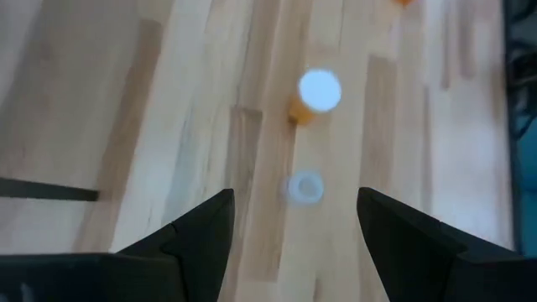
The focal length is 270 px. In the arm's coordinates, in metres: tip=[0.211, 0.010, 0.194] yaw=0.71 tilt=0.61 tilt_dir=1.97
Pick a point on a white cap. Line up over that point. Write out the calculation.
White cap: pixel (320, 87)
Going straight down, the gripper lands at: (242, 212)
Error right in the picture ≈ 0.068 m
Error up in the picture ≈ 0.124 m
Picture right, in the arm's axes = (cos(yaw), sin(yaw)) = (cos(0.71), sin(0.71)) = (0.758, 0.652)
Picture up, in the arm's axes = (-sin(yaw), cos(yaw)) = (-0.652, 0.758)
Move = error right × picture right + error up × picture up = 0.068 × (0.758, 0.652) + 0.124 × (-0.652, 0.758) = (-0.029, 0.138) m
New position = tip + move = (0.211, 0.010) + (-0.029, 0.138) = (0.182, 0.148) m
Distance to move = √((-0.029)² + 0.138²) = 0.141 m
Lined up before moving (within 0.02 m)? 0.141 ≥ 0.02, so no
